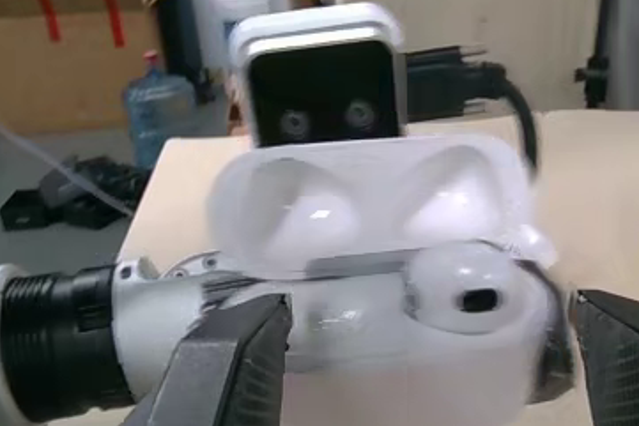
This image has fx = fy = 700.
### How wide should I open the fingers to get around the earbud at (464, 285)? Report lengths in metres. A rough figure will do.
0.02 m

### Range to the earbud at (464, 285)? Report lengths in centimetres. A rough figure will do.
14 cm

